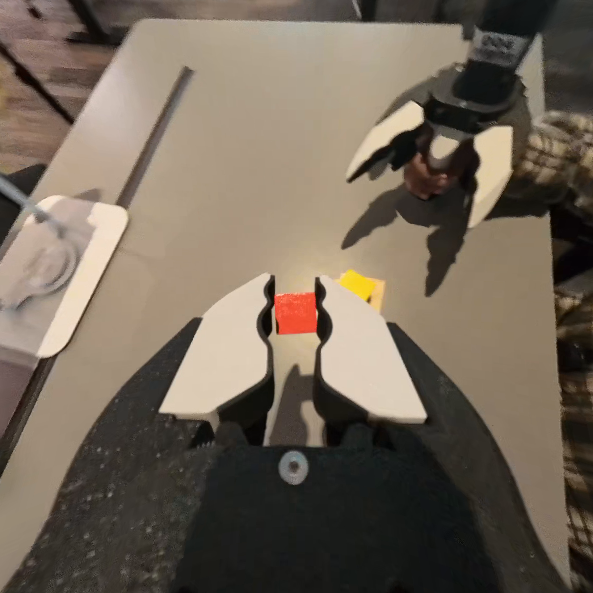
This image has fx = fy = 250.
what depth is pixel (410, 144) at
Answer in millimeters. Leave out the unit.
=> 249
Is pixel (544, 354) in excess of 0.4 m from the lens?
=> no
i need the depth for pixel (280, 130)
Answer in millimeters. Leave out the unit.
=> 396
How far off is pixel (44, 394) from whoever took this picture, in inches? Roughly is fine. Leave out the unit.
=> 12
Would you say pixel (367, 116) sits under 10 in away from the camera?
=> no
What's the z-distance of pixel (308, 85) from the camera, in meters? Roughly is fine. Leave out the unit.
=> 0.42
